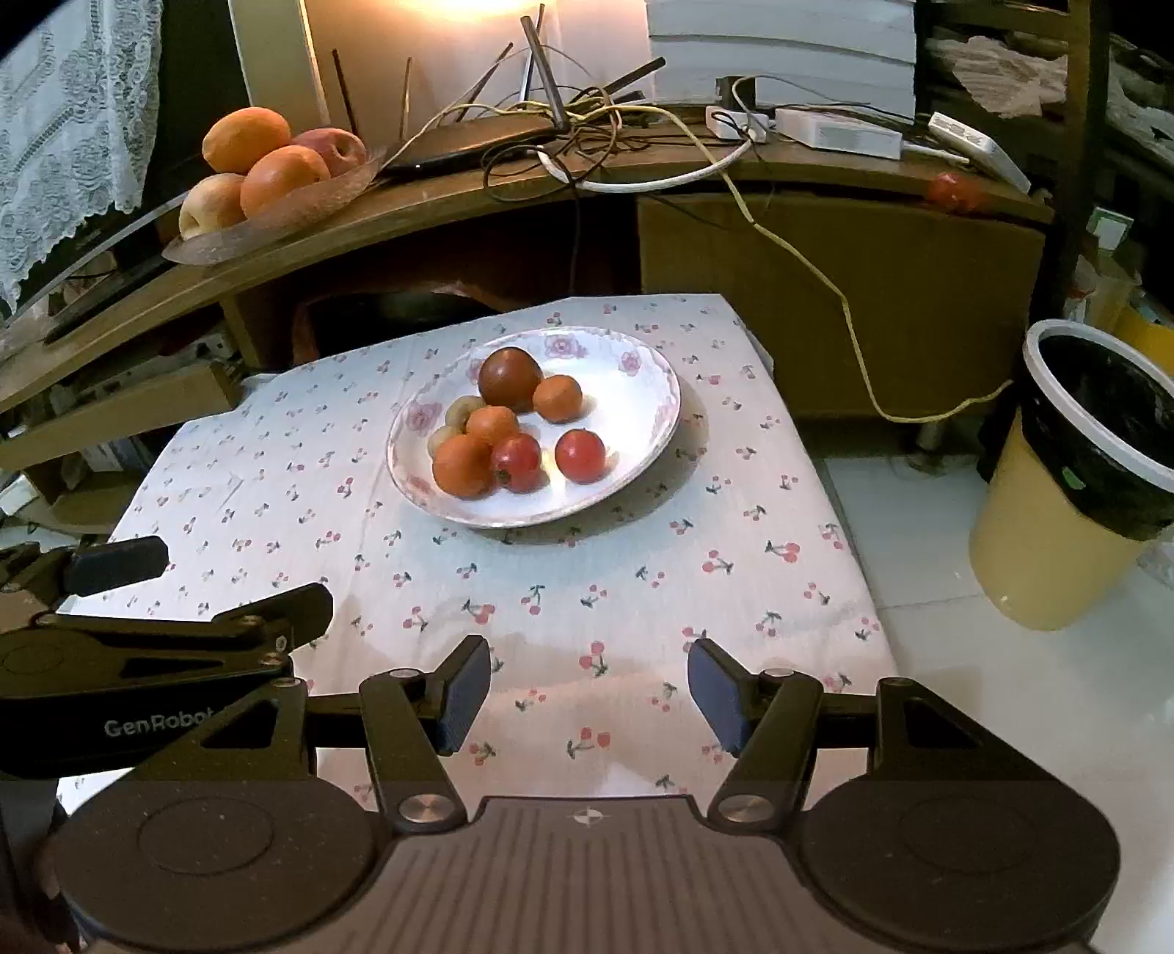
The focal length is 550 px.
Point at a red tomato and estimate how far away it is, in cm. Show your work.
Pixel: (580, 455)
Edge pixels: (580, 428), (580, 483)
Size in pixels = 483 - 428 = 55 px
True size ≈ 3.0 cm
Distance from the camera = focal length × true size / size in pixels = 550 × 3.0 / 55 = 30.0 cm
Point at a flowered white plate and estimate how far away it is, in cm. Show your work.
Pixel: (629, 385)
Edge pixels: (391, 474), (676, 379)
Size in pixels = √((676 - 391)² + (474 - 379)²) = 300 px
True size ≈ 17.7 cm
Distance from the camera = focal length × true size / size in pixels = 550 × 17.7 / 300 = 32.5 cm
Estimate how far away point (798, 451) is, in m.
0.305
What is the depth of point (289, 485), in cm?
35.9
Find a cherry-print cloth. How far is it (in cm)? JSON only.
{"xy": [271, 494], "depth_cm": 35.5}
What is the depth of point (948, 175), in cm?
32.4
